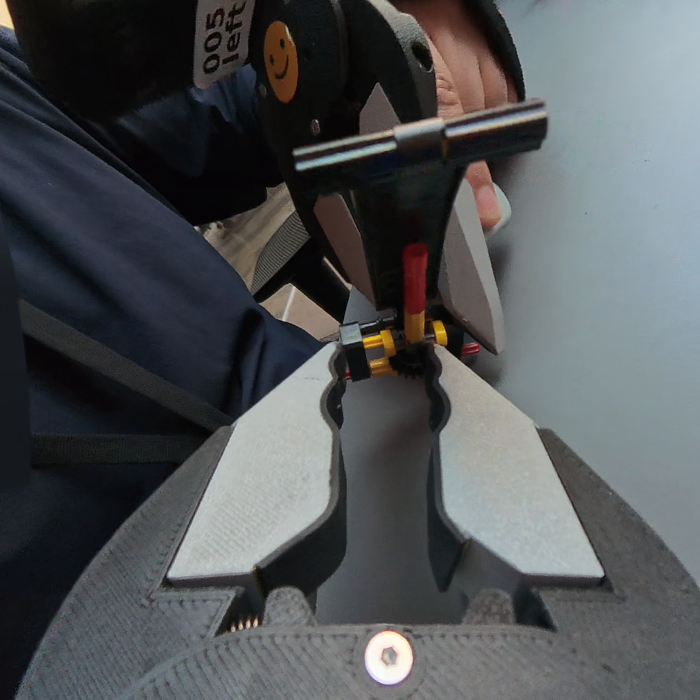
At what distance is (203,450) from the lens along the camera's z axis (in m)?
0.089

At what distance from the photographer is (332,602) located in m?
0.170

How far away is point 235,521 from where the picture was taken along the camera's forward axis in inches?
2.80

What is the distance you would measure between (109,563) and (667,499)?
0.127 meters

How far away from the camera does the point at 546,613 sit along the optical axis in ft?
0.172

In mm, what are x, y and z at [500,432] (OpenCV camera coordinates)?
(36, 20, 89)

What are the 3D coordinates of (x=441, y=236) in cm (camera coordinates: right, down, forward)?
(2.5, -2.9, 10.4)

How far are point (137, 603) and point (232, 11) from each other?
0.631 feet

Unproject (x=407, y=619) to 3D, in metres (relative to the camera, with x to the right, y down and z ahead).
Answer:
(0.022, 0.101, 0.138)

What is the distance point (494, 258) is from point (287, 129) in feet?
0.358

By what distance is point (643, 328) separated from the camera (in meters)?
0.119

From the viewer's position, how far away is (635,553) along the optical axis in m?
0.059

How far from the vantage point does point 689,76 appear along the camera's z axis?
14.9cm

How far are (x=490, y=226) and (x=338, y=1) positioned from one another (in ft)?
0.294

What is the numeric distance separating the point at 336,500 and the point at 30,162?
1.001 ft

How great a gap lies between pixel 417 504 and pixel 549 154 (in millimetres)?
174

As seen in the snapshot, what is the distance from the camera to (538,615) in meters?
0.054

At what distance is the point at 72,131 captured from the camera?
30.6 centimetres
